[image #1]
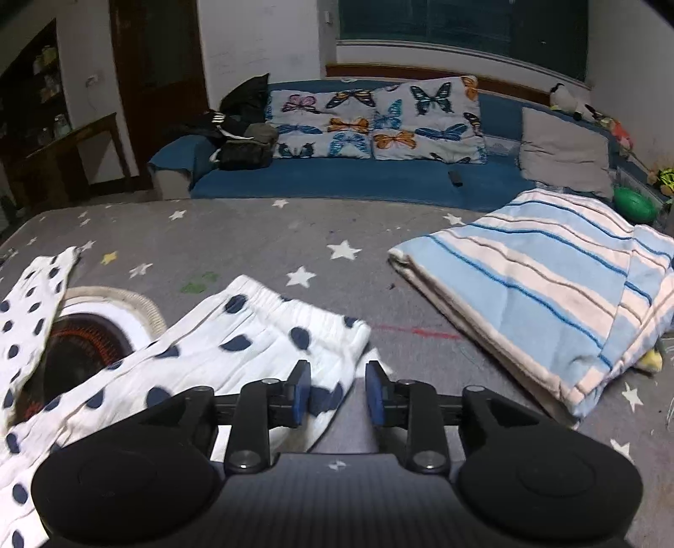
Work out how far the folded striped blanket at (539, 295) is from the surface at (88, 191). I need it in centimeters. 356.9 centimeters
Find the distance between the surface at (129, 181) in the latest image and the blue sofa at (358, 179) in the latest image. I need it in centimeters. 223.9 centimeters
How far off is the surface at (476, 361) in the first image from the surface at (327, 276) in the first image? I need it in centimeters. 13.4 centimeters
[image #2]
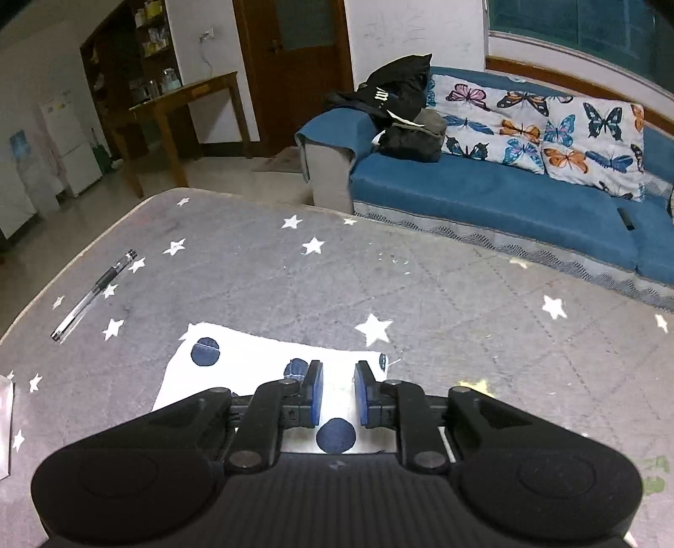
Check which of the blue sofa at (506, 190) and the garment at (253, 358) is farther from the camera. The blue sofa
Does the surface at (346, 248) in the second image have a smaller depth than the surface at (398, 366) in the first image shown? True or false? False
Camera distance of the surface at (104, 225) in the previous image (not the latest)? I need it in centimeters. 36.7 centimeters
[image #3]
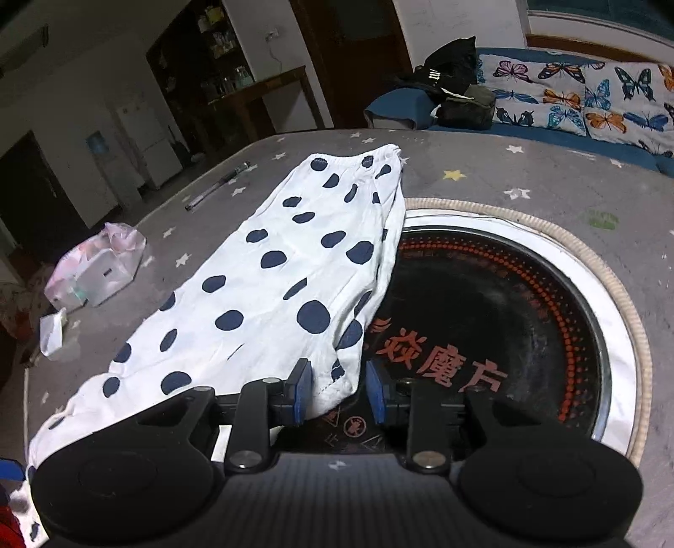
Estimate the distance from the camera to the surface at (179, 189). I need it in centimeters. 321.1 centimeters
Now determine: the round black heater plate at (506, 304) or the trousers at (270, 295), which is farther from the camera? The trousers
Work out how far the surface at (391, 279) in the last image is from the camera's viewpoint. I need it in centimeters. 22.0 centimeters
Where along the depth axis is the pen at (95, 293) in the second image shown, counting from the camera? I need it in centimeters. 28.0 centimeters
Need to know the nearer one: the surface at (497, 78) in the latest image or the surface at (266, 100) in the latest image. The surface at (497, 78) in the latest image
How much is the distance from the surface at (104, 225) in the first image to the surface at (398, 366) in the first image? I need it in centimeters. 44.8 centimeters
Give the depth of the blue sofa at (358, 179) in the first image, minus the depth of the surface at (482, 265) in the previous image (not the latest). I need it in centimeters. 93.2 centimeters
